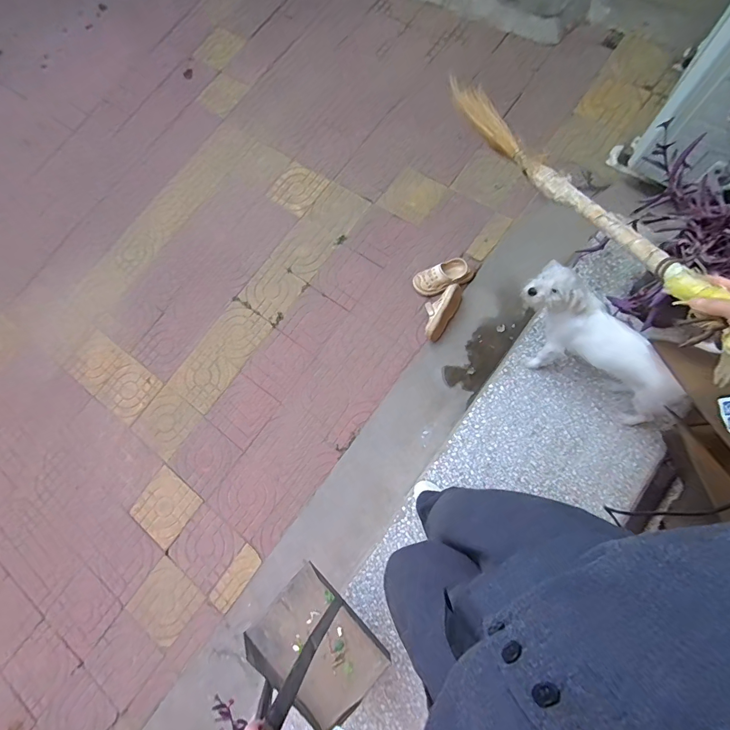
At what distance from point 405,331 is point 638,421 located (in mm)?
841

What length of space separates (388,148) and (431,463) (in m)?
1.46

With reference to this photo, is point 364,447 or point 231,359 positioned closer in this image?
point 364,447

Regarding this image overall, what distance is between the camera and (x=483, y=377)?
149.6 centimetres

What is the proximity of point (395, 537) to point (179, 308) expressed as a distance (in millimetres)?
1385

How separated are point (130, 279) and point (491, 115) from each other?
1742mm

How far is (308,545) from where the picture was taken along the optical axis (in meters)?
1.40

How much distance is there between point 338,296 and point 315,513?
91.4 cm

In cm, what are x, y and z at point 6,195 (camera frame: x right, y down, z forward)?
(-193.8, -91.4, 197.7)

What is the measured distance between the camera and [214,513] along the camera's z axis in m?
1.47

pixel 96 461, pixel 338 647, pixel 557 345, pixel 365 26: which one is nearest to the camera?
pixel 338 647

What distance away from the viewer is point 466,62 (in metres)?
1.94

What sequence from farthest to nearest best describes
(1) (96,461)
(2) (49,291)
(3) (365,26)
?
(3) (365,26), (2) (49,291), (1) (96,461)

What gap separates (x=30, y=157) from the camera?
201.6cm

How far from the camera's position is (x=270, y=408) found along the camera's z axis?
1581 mm

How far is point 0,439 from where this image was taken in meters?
1.68

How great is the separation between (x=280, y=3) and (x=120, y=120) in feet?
3.67

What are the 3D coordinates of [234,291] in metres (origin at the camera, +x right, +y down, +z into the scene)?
(-0.613, -0.337, 1.739)

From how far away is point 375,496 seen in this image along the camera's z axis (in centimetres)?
142.5

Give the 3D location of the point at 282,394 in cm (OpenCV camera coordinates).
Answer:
(-35.3, 13.0, 158.9)

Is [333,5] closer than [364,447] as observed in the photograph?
No

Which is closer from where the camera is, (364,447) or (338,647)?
(338,647)

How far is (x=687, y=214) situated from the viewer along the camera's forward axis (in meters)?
1.04
